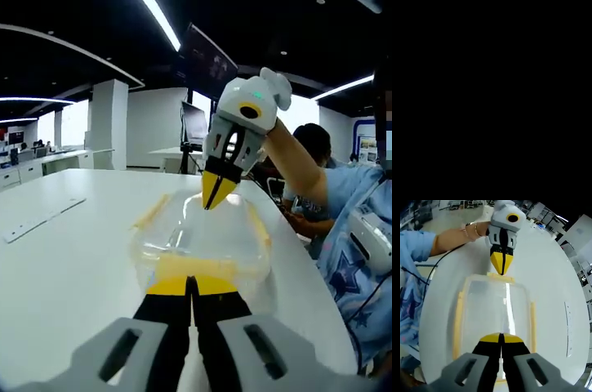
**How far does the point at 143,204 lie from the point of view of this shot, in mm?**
448 mm

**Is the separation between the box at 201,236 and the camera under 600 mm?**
yes

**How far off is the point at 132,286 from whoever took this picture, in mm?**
185 mm

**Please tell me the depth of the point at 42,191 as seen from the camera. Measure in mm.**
488 mm

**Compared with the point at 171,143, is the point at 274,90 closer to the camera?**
yes

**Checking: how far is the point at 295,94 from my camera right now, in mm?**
3627 mm

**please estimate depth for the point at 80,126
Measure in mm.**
4485 mm

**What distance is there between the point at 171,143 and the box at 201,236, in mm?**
4519 mm

